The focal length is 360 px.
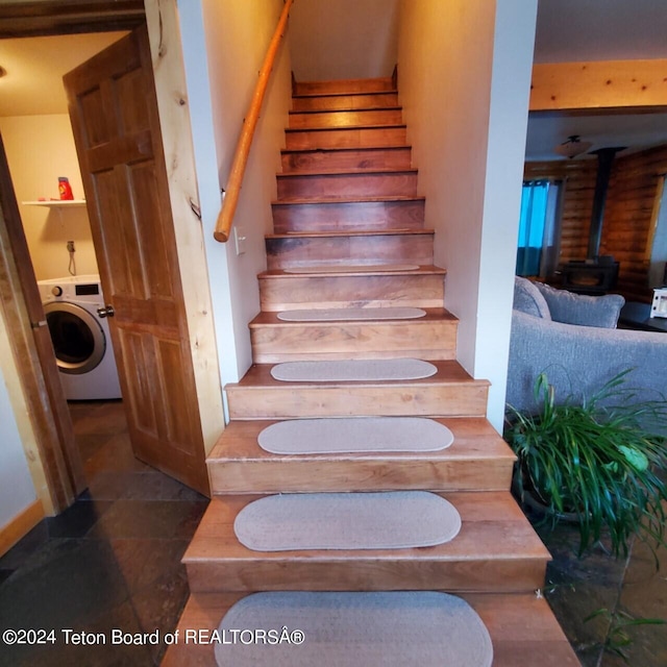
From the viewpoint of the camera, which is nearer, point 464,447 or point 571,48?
point 464,447

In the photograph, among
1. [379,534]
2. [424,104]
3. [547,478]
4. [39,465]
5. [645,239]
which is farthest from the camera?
[645,239]

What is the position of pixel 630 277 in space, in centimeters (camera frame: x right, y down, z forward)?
(476, -89, 572)

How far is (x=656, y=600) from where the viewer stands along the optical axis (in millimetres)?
1256

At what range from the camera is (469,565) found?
107cm

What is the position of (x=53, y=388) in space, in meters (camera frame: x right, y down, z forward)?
(-1.34, 0.26, 1.71)

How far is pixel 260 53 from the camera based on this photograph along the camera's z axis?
2.09 meters

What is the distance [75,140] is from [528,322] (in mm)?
2465

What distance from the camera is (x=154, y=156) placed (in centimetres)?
145

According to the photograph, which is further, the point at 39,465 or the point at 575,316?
the point at 575,316

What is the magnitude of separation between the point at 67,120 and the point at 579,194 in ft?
23.9

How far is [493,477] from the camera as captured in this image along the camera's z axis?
1300 mm

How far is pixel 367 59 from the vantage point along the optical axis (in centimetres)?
391

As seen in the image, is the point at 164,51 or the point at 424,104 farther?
the point at 424,104

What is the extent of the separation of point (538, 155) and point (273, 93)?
200 inches

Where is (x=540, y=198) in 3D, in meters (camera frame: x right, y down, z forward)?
(3.65, -2.38, 6.29)

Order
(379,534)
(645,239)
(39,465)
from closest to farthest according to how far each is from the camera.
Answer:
(379,534), (39,465), (645,239)

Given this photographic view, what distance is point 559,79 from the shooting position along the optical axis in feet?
9.24

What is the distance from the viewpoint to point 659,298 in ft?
9.96

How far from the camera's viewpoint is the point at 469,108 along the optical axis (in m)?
1.52

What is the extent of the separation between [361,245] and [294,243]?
42 centimetres

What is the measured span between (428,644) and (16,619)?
141cm

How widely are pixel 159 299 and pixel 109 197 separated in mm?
558
